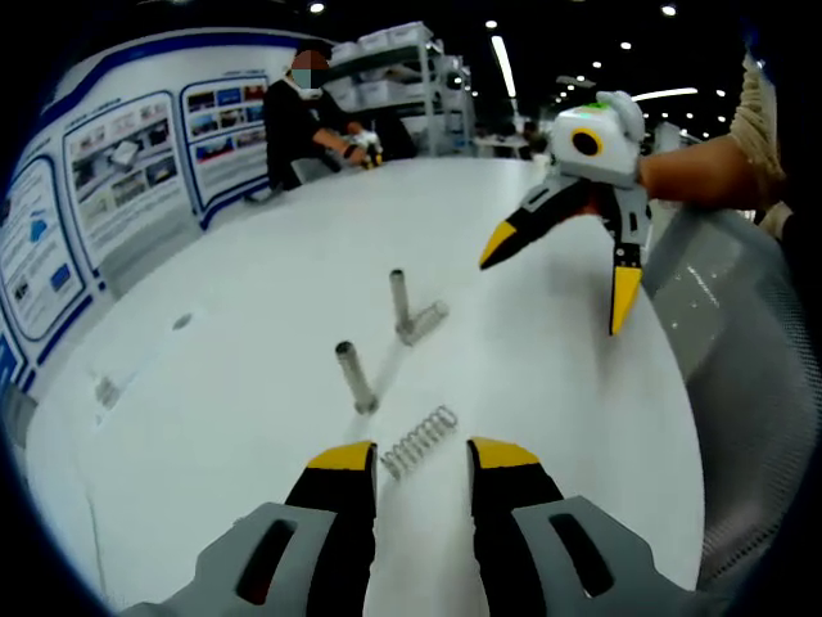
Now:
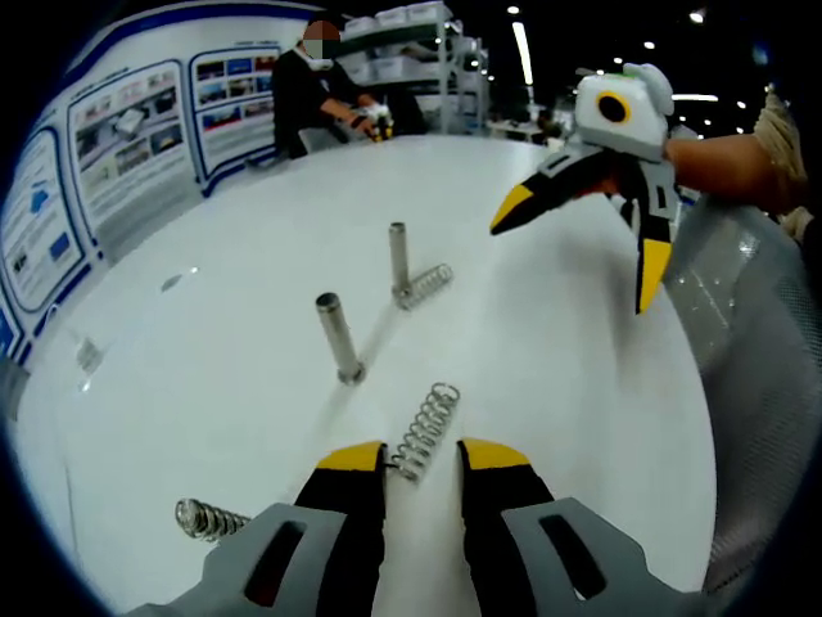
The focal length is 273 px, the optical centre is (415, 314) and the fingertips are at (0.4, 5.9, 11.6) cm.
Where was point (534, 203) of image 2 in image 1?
[518, 238]
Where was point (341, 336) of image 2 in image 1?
[357, 376]
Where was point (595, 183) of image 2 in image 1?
[575, 210]
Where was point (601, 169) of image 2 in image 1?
[580, 196]
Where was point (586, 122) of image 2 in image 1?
[563, 156]
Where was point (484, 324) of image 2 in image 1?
[480, 352]
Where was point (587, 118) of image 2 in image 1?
[564, 153]
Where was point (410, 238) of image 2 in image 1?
[408, 282]
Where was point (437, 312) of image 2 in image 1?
[437, 345]
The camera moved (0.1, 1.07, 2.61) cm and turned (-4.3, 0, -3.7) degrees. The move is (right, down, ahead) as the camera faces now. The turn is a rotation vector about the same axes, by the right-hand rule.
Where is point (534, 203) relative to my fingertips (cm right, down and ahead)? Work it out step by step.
Match in image 1: (518, 238)
Lens distortion: too large to triangulate
Depth ≈ 18.5 cm
Right of the camera ≈ 9.3 cm
Down from the camera ≈ -8.6 cm
From the fingertips = (right, down, depth) - fingertips = (9.3, -8.6, 18.5) - (0.4, 5.9, 11.6) = (8.9, -14.5, 6.9) cm
If I closed now, would that point be between the fingertips? no
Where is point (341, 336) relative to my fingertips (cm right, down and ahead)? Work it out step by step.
Match in image 1: (357, 376)
Lens distortion: small
Corrected for the turn = (357, 376) rotated by (4.3, 0, 3.7) degrees = (355, 351)
Parallax in y = 351 - 336 = 15 px
Pixels from centre = 351 - 314 = 37 px
Depth = (focal length × move down - pixels from centre × move ahead) / parallax = (273 × 1.07 - 37 × 2.61) / 15 = (292.11 - 96.57) / 15 = 195.54 / 15 = 13.0 cm
Right of the camera = (x - centre x) × depth / focal length = (341 - 415) × 13.0 / 273 = -3.5 cm
Down from the camera = (y - centre y) × depth / focal length = (336 - 314) × 13.0 / 273 = 1.0 cm
From the fingertips = (right, down, depth) - fingertips = (-3.5, 1.0, 13.0) - (0.4, 5.9, 11.6) = (-3.9, -4.9, 1.4) cm
If I closed now, would that point be between the fingertips? no
